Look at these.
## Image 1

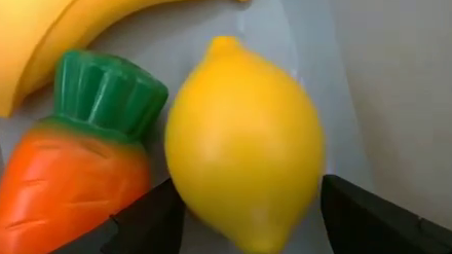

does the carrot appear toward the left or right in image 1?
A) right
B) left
B
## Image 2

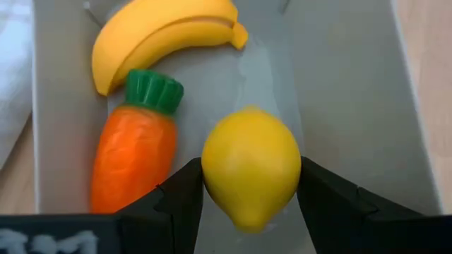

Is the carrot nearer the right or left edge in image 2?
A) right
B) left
B
